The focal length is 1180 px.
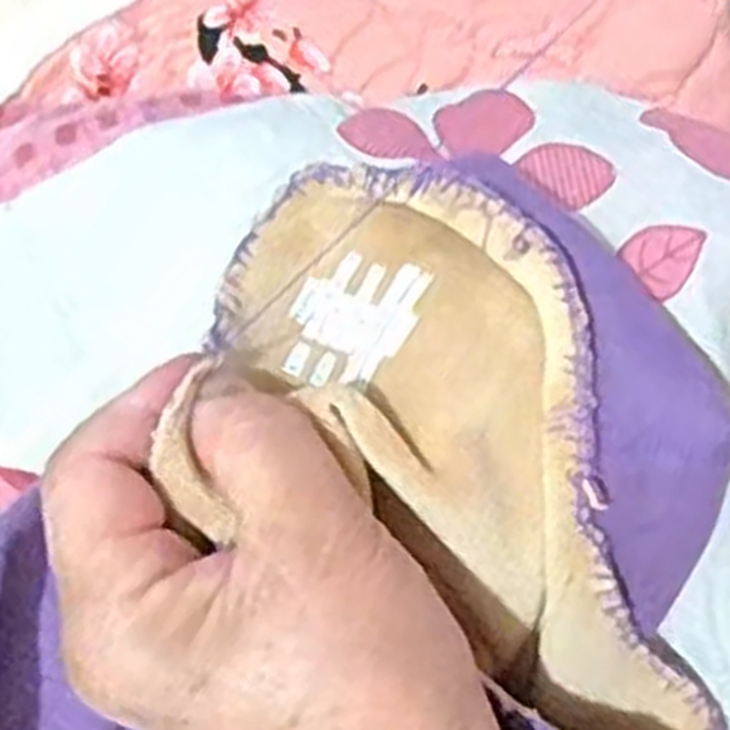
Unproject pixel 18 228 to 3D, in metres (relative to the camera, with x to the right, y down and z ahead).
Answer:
(-0.098, -0.039, 0.352)

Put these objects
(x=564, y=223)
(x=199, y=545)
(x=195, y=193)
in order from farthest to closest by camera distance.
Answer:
(x=195, y=193), (x=564, y=223), (x=199, y=545)

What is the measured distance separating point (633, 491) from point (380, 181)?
0.300 ft

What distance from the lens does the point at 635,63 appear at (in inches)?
15.89

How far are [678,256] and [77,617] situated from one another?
164 mm

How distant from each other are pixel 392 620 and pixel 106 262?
0.157 meters

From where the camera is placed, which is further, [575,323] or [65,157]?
[65,157]

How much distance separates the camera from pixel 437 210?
0.902ft

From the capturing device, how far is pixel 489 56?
1.358ft

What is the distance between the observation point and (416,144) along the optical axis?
0.332 meters

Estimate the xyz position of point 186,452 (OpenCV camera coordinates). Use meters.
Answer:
(-0.037, 0.018, 0.249)

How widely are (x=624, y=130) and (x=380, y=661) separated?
0.579 ft

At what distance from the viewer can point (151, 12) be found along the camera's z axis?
437 mm

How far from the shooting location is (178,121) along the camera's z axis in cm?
36.9

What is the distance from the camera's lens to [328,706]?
0.721 feet

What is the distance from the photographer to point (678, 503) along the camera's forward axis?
262 millimetres

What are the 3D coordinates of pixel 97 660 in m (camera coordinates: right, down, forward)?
(-0.050, 0.056, 0.226)

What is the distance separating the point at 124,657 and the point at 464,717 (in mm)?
66

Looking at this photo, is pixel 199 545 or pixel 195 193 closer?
pixel 199 545

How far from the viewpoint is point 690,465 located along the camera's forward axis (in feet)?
0.850

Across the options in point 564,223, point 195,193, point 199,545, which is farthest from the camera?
point 195,193

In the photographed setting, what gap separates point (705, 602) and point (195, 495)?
129mm

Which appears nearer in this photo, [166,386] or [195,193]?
[166,386]
